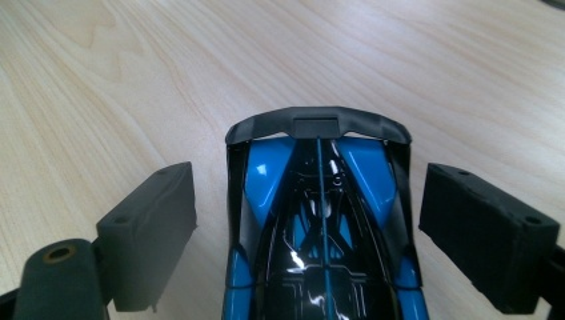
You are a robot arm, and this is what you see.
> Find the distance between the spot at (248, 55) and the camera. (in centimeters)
17.7 cm
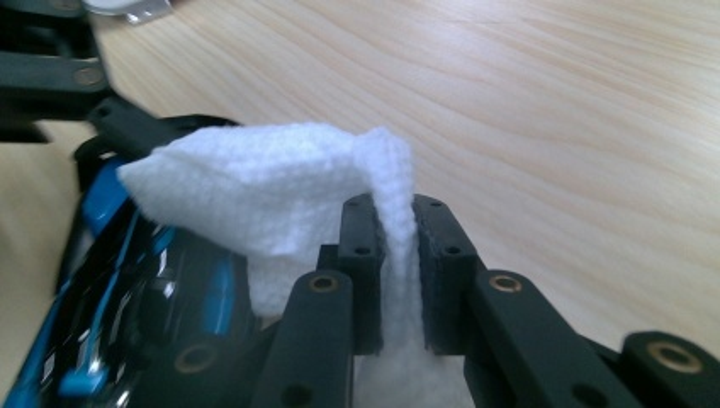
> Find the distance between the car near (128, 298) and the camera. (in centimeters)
10.1 cm
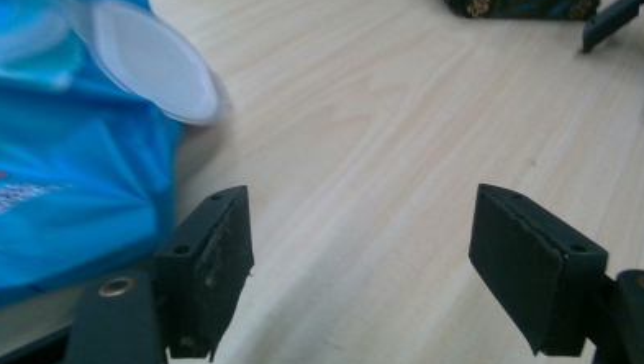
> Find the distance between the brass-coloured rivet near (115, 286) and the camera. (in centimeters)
6.6 cm
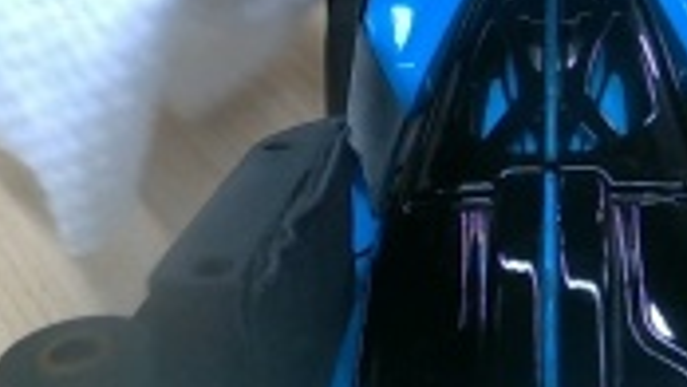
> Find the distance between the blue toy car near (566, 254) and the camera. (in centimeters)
7.8 cm
